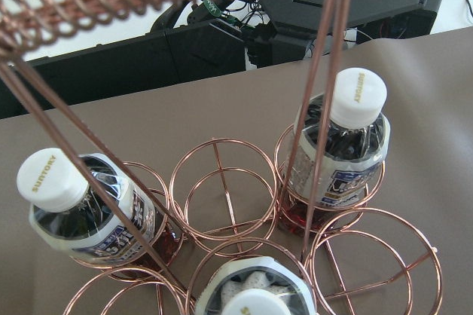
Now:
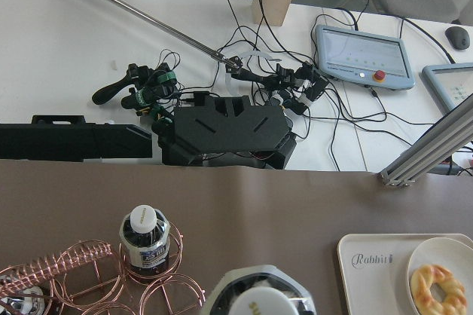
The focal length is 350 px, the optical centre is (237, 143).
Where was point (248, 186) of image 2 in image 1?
[397, 61]
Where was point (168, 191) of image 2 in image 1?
[287, 90]
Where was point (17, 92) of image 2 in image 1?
hidden
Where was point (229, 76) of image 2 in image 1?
out of view
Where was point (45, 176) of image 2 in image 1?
[124, 107]
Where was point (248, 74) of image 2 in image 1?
out of view
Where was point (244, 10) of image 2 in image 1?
out of view
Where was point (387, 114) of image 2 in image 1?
out of view
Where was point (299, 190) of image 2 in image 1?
[472, 51]
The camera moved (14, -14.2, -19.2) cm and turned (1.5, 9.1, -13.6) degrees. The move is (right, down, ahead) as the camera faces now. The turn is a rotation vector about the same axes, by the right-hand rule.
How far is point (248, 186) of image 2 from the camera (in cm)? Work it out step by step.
In image 1: (397, 61)
Lens distortion: small
Without the rotation = (397, 61) rotated by (-1.5, -9.1, 13.6) degrees = (346, 106)
Disparity in x = 346 - 248 = 98 px
Pixels from centre = 346 - 237 = 109 px
Depth = (focal length * move right - pixels from centre * move ahead) / disparity = (350 * 14 - 109 * (-19.2)) / 98 = (4900 - (-2092.8)) / 98 = 6992.8 / 98 = 71.4 cm
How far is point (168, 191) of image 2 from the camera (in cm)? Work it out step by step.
In image 1: (287, 90)
Lens distortion: small
Without the rotation = (287, 90) rotated by (-1.5, -9.1, 13.6) degrees = (241, 106)
Disparity in y = 106 - 191 = -85 px
Pixels from centre = 106 - 143 = -37 px
Depth = (focal length * move down - pixels from centre * move ahead) / disparity = (350 * (-14.2) - (-37) * (-19.2)) / (-85) = (-4970 - 710.4) / (-85) = -5680.4 / (-85) = 66.8 cm
